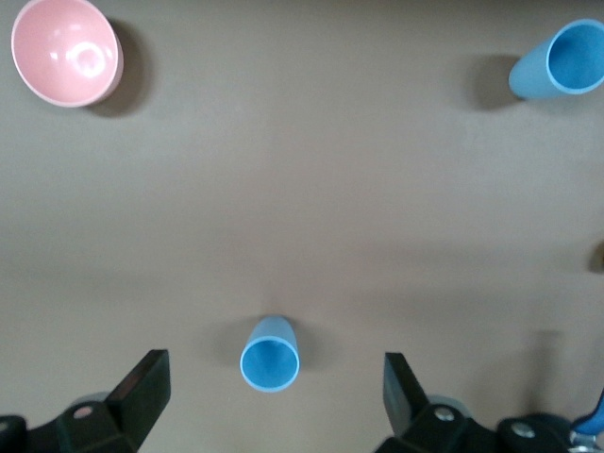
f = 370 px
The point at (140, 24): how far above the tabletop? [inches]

0.0 in

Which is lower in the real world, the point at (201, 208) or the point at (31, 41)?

The point at (201, 208)

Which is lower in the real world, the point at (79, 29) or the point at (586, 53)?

The point at (79, 29)

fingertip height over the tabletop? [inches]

15.8 in

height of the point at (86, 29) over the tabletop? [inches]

0.8 in

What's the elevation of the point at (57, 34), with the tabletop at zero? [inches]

0.9 in

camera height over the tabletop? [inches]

21.7 in

